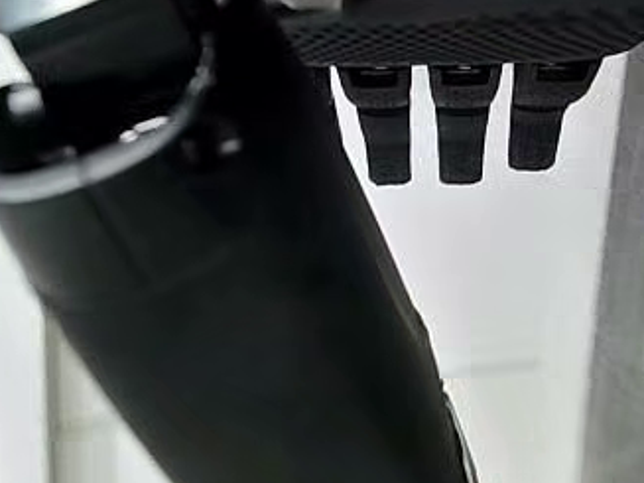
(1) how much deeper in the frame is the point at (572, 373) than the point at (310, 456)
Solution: 673 millimetres
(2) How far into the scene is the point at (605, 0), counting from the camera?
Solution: 59 millimetres
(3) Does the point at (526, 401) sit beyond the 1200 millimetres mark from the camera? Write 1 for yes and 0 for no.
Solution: 0
